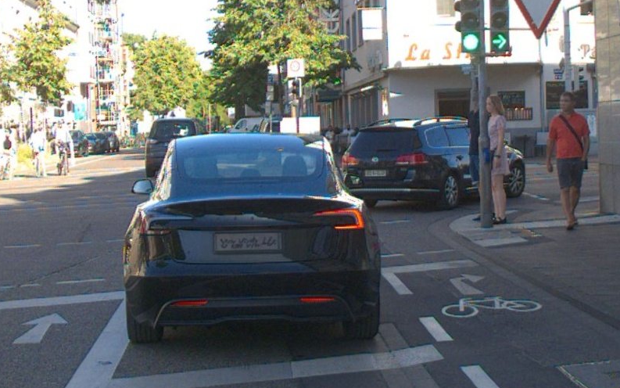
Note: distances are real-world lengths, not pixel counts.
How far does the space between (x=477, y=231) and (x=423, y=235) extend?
28.2 inches

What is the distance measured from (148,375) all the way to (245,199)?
123cm

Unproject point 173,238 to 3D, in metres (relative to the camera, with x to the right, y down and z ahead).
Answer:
(-0.90, 0.28, 8.32)

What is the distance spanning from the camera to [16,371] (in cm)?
822

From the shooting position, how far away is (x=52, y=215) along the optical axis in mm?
22279

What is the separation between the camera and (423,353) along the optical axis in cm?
864

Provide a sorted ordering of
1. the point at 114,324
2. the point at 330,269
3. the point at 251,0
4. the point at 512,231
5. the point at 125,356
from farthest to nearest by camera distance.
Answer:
1. the point at 251,0
2. the point at 512,231
3. the point at 114,324
4. the point at 125,356
5. the point at 330,269

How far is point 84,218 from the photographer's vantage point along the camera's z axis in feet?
68.2

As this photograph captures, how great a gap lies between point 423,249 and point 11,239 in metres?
6.17

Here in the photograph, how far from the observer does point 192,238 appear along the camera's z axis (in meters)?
8.16

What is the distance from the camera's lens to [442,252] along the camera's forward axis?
14.4 meters

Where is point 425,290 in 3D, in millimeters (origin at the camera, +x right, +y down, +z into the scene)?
(1036, 825, 11383)

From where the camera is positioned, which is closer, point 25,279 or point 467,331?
point 467,331

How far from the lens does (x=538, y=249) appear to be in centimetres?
1399

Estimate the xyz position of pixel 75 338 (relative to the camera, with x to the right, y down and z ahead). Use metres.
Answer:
(-1.77, 1.03, 9.55)

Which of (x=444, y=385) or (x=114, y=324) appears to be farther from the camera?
(x=114, y=324)

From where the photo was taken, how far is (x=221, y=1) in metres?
49.8

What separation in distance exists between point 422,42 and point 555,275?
35.2 metres

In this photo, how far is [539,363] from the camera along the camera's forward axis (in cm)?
807

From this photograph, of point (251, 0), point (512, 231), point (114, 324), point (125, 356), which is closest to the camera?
point (125, 356)

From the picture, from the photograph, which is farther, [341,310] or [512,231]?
[512,231]

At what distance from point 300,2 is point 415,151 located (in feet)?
103

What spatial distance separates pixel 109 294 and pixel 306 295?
4.10 meters
